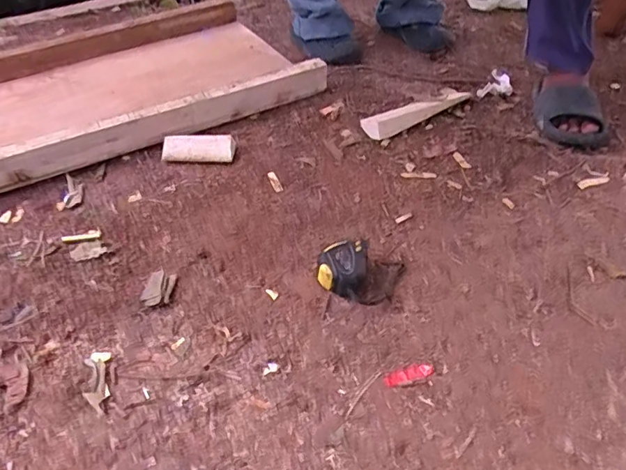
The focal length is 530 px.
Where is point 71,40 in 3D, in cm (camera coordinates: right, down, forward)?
(-65.0, -52.3, 142.9)

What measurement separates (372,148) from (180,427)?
59.4cm

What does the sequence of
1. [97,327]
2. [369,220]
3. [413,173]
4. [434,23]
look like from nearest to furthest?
1. [97,327]
2. [369,220]
3. [413,173]
4. [434,23]

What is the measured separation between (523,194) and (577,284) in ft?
0.68

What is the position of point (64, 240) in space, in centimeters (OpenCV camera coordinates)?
(-40.0, 1.0, 85.4)

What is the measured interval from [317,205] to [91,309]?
375 mm

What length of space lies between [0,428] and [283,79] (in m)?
0.79

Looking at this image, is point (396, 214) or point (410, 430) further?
point (396, 214)

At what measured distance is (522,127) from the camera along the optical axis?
1022 millimetres

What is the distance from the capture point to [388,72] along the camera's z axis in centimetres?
120.7

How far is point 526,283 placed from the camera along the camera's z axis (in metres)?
0.72

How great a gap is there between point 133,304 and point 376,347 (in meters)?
0.34

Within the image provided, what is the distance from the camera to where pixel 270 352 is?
66.0cm

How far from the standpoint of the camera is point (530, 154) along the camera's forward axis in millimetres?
957

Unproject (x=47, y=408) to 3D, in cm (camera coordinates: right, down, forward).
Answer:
(-30.9, 20.2, 61.7)

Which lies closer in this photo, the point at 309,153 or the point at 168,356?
the point at 168,356

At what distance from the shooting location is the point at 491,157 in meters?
0.95

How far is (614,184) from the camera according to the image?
0.88 metres

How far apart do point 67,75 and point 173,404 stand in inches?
40.02

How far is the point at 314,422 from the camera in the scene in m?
0.59

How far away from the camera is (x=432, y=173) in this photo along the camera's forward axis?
92.3 centimetres

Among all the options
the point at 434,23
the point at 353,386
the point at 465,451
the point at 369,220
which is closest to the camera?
the point at 465,451
